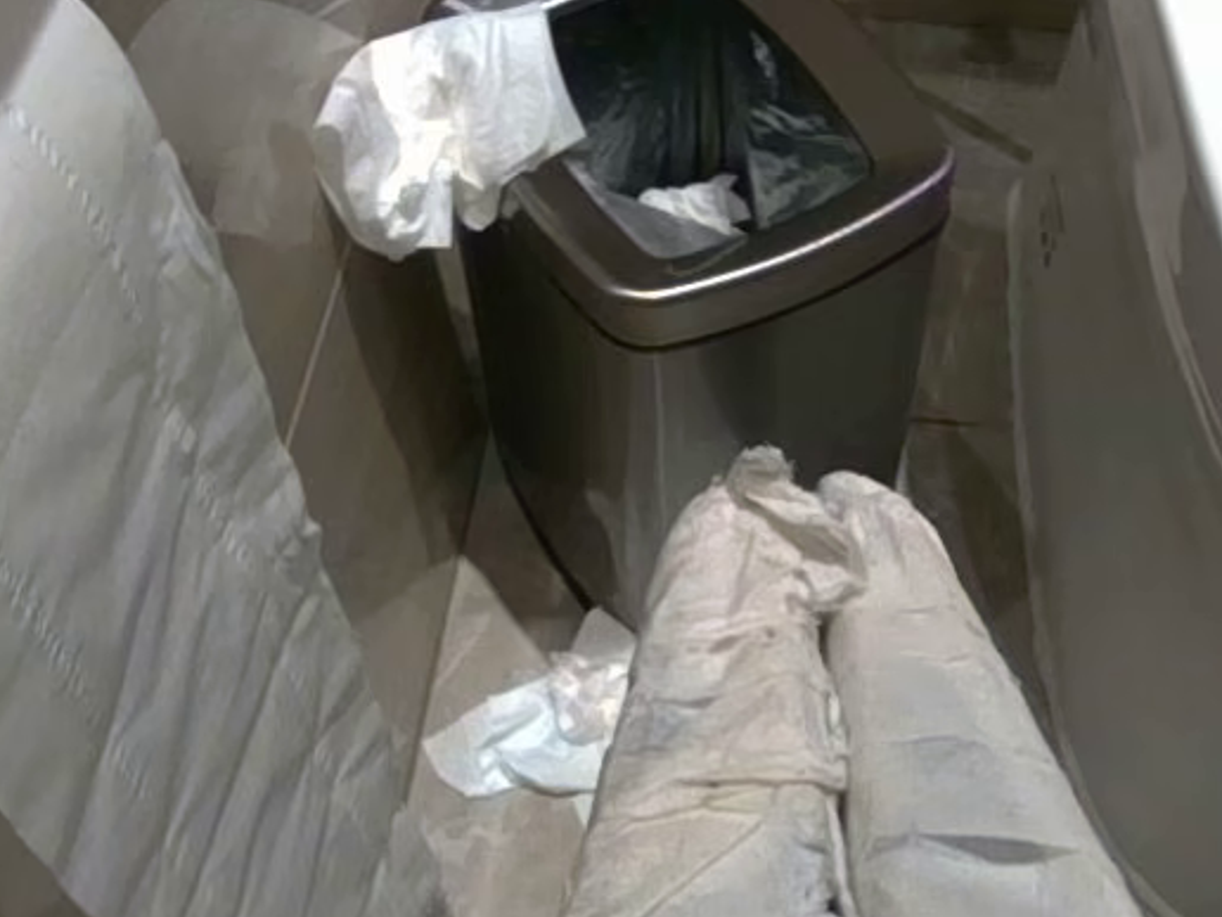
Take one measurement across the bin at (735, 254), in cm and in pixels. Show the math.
Real span ~ 22.5 cm
Edges: (471, 299), (943, 219)
Apparent span = sqrt((943 - 471)**2 + (299 - 219)**2) = 479 px
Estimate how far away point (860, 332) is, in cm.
68.2
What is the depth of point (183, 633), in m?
0.294
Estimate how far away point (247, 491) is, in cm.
30.9
